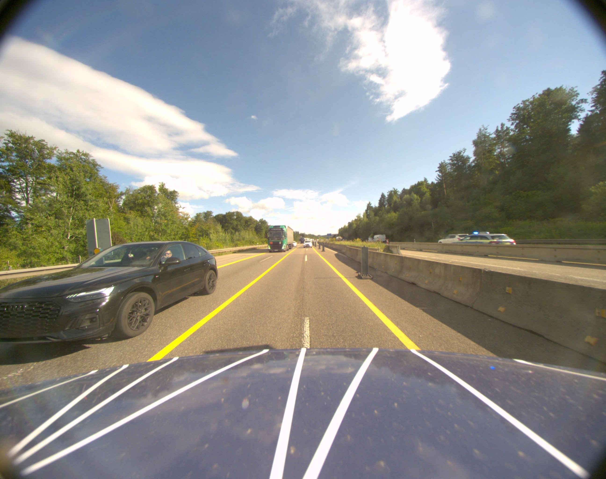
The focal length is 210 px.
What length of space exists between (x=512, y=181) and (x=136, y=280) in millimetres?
76746

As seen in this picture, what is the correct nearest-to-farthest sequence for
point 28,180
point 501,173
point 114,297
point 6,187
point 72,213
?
point 114,297 < point 72,213 < point 6,187 < point 28,180 < point 501,173

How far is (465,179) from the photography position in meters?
76.6

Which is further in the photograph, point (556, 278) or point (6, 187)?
point (6, 187)

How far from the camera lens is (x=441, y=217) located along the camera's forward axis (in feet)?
151

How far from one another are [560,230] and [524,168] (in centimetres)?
3728

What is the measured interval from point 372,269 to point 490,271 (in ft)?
15.2

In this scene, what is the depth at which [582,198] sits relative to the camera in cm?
3138

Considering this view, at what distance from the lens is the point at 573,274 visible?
7.50 m

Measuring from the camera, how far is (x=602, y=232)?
72.2 ft

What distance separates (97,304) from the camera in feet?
10.0

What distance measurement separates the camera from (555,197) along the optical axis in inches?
1442

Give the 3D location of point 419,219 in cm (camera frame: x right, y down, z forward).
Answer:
(2936, -561, 5400)

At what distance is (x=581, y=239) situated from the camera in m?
21.3

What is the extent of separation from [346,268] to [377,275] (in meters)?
2.70

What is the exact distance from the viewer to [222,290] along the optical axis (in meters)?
7.46

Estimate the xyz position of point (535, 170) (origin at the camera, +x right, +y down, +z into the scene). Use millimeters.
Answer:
(53344, -16364, 48974)

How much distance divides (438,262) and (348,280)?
6.90 metres

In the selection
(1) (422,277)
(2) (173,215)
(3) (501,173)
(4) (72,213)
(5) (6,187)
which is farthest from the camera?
(3) (501,173)

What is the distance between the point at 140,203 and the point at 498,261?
328 ft

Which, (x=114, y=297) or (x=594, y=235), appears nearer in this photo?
(x=114, y=297)

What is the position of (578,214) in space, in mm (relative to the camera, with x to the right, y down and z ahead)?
(41659, -4110, 32347)

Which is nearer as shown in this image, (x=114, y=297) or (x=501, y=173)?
(x=114, y=297)
